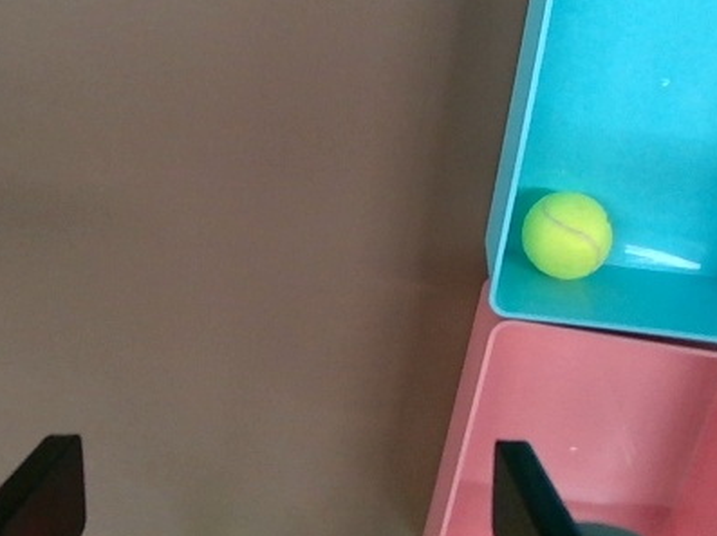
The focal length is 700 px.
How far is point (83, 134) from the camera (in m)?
0.564
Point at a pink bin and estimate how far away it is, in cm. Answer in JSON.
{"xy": [663, 441], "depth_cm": 61.6}
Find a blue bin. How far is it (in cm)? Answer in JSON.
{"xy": [716, 73], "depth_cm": 51.8}
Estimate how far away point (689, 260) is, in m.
0.565
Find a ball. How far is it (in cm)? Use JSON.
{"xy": [566, 233], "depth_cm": 50.7}
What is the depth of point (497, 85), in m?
0.532
